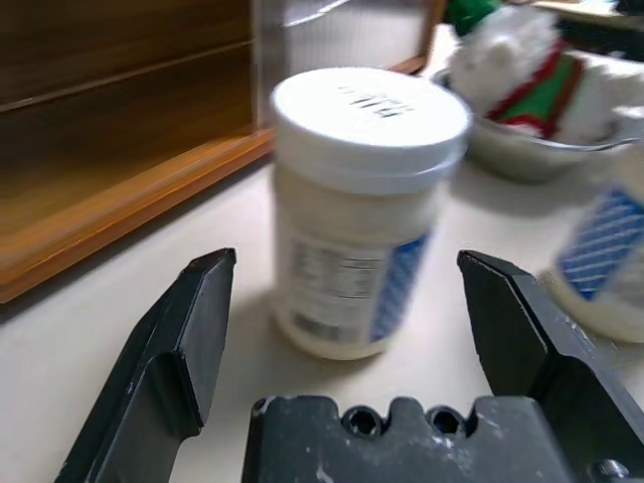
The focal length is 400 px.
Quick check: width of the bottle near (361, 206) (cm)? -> 5.2
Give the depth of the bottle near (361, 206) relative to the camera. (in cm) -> 11.3
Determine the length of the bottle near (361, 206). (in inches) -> 4.3
